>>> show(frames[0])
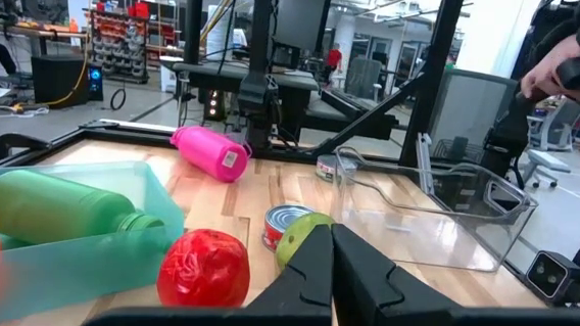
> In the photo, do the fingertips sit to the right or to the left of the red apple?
right
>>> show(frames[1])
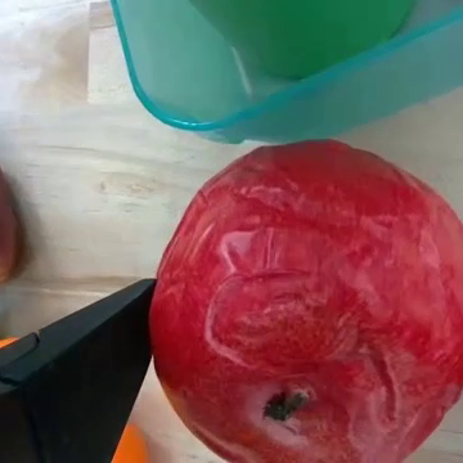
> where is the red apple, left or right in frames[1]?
right
